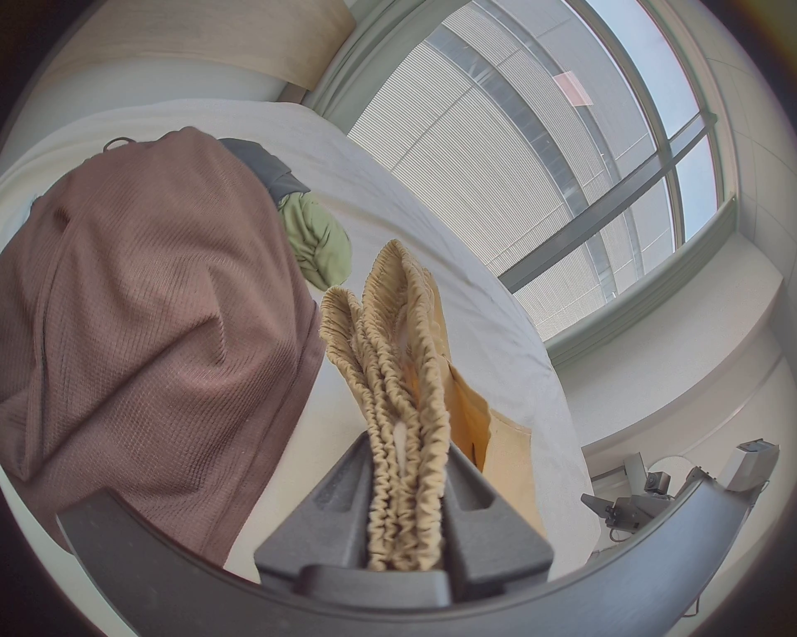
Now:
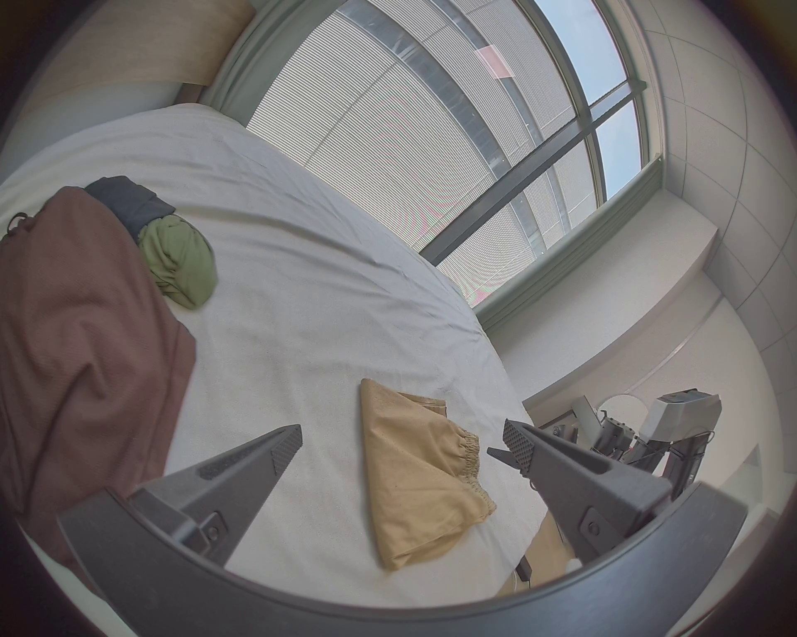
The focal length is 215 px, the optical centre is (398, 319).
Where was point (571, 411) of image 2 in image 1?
[623, 467]
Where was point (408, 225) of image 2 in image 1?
[489, 250]
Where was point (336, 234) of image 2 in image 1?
[437, 249]
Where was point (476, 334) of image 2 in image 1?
[548, 370]
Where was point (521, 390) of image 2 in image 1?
[581, 435]
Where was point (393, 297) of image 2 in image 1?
[486, 318]
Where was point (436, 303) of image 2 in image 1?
[516, 331]
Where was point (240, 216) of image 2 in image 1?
[362, 214]
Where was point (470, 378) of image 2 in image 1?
[546, 413]
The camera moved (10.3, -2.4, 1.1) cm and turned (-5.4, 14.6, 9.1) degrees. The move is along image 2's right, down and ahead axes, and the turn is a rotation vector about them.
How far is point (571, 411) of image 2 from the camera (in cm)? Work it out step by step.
In image 1: (623, 467)
Lens distortion: too large to triangulate
Depth by eye ≈ 173.3 cm
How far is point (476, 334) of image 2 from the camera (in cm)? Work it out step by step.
In image 1: (548, 370)
Lens distortion: too large to triangulate
Depth by eye ≈ 114.1 cm
